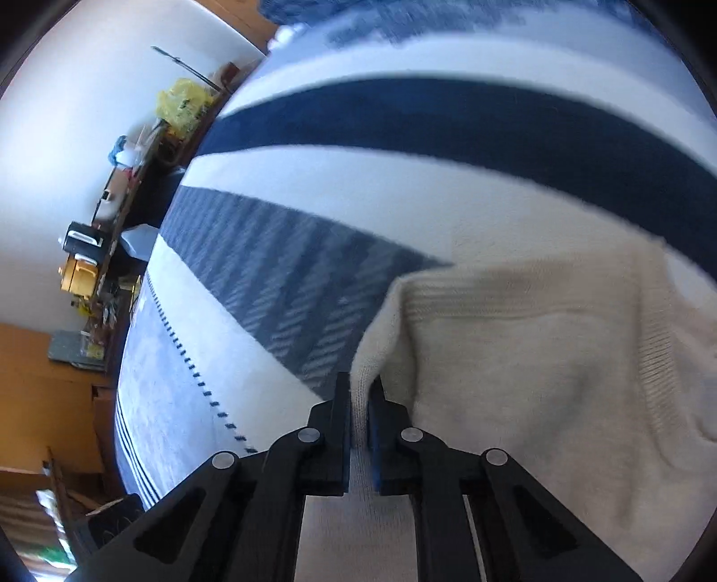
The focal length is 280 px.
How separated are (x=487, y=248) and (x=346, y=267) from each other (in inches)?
3.26

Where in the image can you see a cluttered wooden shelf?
[121,202]

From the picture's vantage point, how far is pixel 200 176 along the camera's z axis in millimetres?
360

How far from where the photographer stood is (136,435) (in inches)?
11.98

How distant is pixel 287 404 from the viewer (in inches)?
6.48

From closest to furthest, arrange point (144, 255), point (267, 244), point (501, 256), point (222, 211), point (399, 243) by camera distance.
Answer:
point (501, 256) → point (399, 243) → point (267, 244) → point (222, 211) → point (144, 255)

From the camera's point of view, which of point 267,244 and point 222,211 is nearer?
point 267,244

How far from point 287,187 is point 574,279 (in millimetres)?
225

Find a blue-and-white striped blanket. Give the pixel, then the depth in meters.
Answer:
[448,117], 0.155 meters

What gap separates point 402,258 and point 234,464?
12.6cm

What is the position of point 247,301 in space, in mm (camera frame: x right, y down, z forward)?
(-87, -5, 208)

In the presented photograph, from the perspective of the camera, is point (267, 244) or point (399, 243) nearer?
point (399, 243)

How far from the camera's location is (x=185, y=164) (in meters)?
0.92

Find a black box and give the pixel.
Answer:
(83,240)

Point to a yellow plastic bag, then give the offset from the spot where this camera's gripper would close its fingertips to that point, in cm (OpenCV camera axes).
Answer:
[182,105], offset (-73.3, -88.9, 61.5)

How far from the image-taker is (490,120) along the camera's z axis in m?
0.14

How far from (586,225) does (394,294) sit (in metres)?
0.11

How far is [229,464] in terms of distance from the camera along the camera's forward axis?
0.214 ft

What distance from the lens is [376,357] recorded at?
0.13m

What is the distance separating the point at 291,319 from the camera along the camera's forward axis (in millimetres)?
180

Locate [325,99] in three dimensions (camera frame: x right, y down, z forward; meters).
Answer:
(-0.034, -0.227, 0.236)
